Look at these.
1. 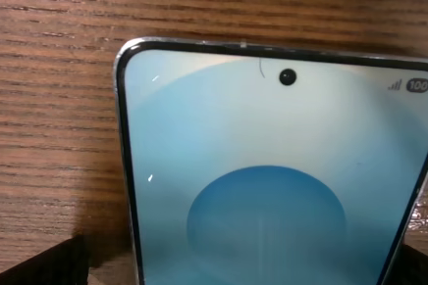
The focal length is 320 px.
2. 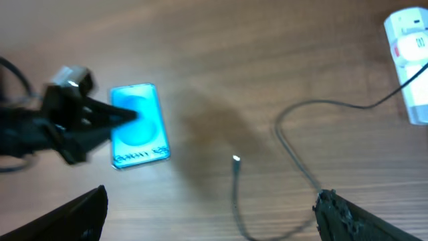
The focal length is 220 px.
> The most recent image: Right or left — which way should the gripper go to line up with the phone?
left
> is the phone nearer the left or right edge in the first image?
right
